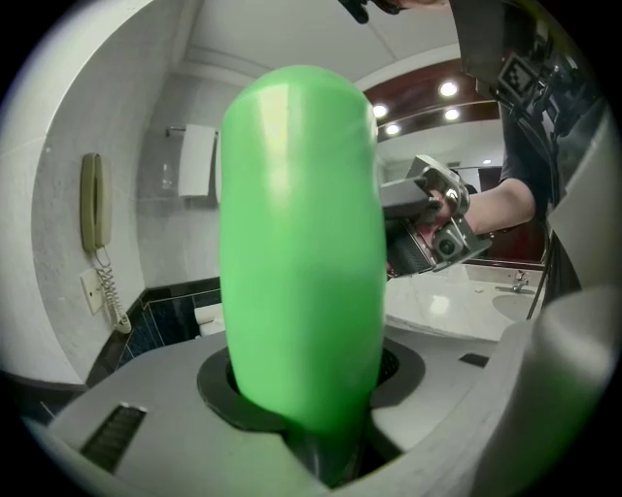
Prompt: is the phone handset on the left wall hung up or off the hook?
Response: hung up

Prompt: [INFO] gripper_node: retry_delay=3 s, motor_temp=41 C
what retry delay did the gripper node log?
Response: 3 s

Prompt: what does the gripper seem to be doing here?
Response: holding or handling something in a bathroom

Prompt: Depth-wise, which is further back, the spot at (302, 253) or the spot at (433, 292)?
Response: The spot at (433, 292)

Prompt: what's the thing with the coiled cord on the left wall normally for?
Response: making phone calls

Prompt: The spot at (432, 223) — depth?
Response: 13.7 cm

